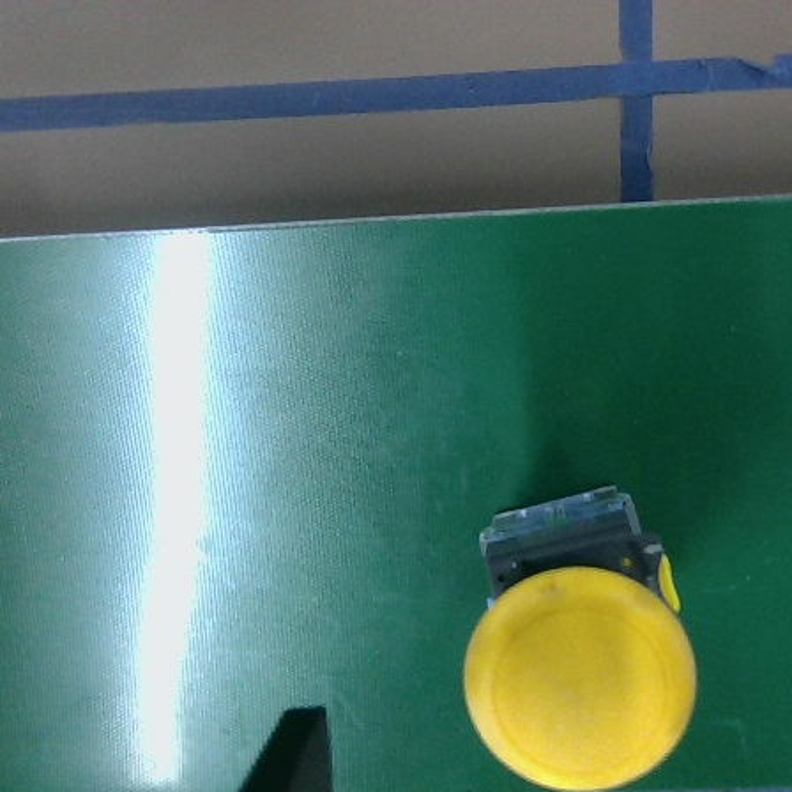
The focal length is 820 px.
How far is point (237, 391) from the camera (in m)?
0.204
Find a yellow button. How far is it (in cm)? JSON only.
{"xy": [582, 672], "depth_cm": 14.8}
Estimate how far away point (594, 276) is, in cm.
19.6
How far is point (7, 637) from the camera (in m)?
0.217
